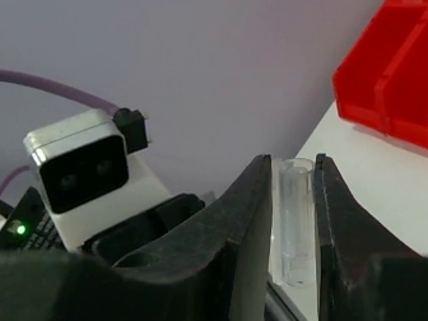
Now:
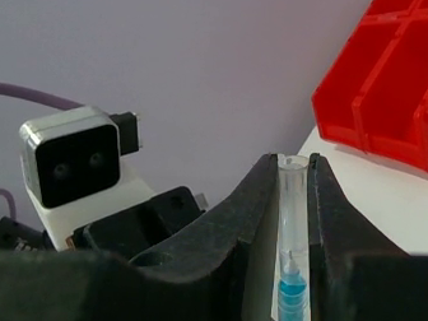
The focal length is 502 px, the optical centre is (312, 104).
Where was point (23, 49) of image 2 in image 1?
[48, 17]
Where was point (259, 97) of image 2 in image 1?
[277, 72]
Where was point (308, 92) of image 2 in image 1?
[329, 70]
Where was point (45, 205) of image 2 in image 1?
moved
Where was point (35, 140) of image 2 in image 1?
moved
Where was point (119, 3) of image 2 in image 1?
out of view
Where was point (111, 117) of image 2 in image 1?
moved
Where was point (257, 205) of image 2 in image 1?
on the gripper
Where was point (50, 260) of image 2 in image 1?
on the gripper
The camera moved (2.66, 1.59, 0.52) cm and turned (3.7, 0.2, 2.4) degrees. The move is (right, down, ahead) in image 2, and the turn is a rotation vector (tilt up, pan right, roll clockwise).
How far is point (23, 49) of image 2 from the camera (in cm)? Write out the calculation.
Match in image 1: (48, 17)
Lens distortion: small
Without the rotation = (48, 17) rotated by (-3.7, -0.2, -2.4) degrees = (45, 61)
Shift in x = 45 − 23 = 22 px
Pixels from centre = 45 − 312 = -267 px
Depth = (focal length × move right − pixels from centre × move ahead) / shift = (502 × 2.66 − (-267) × 0.52) / 22 = (1335.32 − (-138.84)) / 22 = 1474.16 / 22 = 67.0 cm
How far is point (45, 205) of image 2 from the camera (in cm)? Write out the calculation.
Match in image 1: it moved, so can't triangulate
Depth ≈ 24.1 cm
